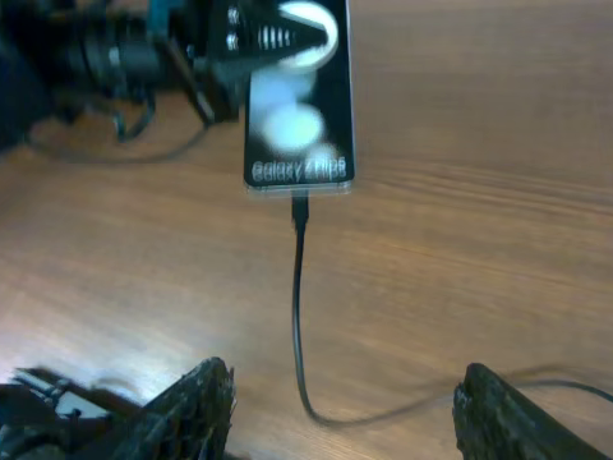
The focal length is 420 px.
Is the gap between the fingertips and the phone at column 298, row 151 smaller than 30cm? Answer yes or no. yes
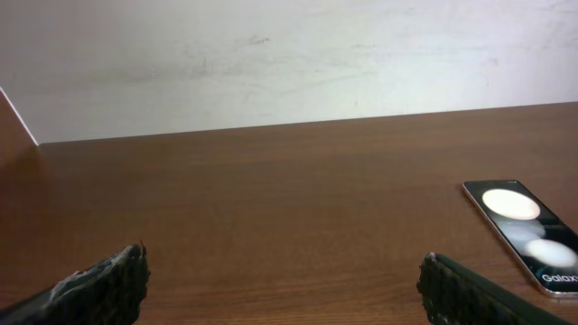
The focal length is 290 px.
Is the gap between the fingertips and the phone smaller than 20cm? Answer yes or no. no
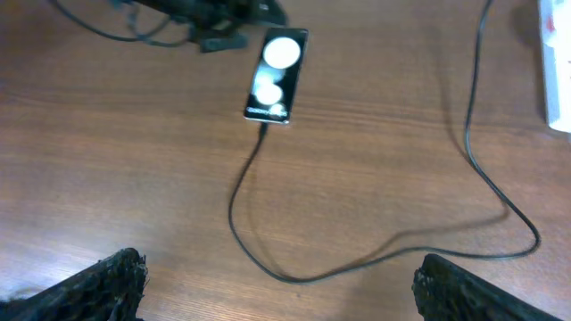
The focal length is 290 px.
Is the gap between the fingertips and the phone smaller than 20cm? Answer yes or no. no
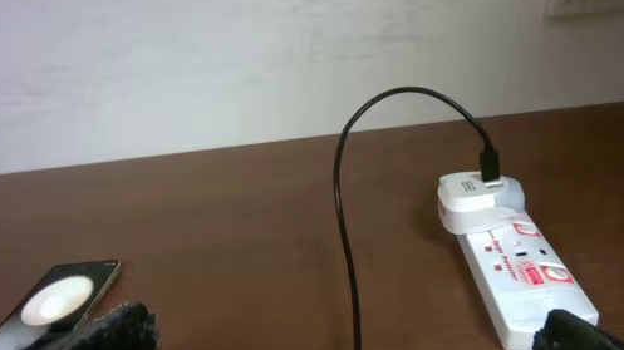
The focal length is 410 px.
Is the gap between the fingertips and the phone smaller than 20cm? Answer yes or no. no
